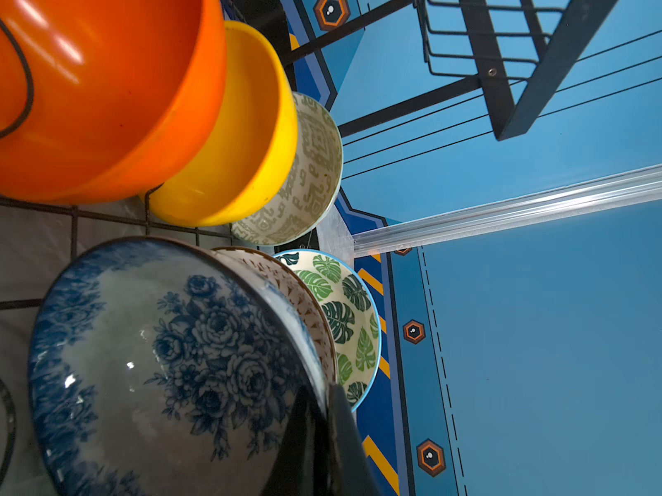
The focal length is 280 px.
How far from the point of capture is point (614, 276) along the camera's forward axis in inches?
19.90

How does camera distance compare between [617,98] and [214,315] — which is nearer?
[214,315]

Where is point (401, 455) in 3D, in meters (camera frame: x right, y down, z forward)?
(0.122, 0.335, 0.492)

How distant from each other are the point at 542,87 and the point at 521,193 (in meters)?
0.536

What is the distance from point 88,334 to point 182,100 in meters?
0.098

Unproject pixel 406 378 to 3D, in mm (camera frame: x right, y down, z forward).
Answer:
(146, 235, 549)

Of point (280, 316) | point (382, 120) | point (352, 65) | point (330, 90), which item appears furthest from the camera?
point (330, 90)

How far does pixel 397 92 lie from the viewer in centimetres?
43.8

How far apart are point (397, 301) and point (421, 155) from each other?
294 mm

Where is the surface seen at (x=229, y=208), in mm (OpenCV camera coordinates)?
(-52, -19, 141)

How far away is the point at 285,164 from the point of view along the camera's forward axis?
0.510ft

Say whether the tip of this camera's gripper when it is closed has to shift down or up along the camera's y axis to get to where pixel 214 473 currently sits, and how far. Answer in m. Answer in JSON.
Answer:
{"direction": "down", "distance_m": 0.045}

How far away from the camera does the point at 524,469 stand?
430 mm

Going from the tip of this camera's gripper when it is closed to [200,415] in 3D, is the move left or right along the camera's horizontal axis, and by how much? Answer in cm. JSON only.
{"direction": "left", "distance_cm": 6.1}

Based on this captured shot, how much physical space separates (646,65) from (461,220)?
1.098 feet

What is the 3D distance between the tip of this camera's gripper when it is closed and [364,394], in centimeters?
11.5

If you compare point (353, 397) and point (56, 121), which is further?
point (353, 397)

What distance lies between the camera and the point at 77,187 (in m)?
0.087

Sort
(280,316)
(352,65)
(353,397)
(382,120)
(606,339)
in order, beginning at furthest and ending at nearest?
(606,339) > (352,65) > (382,120) > (353,397) > (280,316)

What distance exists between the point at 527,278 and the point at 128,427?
64.2cm

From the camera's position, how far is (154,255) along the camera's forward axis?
4.02 inches

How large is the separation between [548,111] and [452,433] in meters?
0.522

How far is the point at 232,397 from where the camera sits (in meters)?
0.135

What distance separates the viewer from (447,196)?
2.010 feet

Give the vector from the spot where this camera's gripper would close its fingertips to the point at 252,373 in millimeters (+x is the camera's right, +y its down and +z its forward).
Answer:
(-35, 7, 37)

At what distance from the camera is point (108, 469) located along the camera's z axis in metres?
0.115

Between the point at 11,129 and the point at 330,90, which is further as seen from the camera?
the point at 330,90
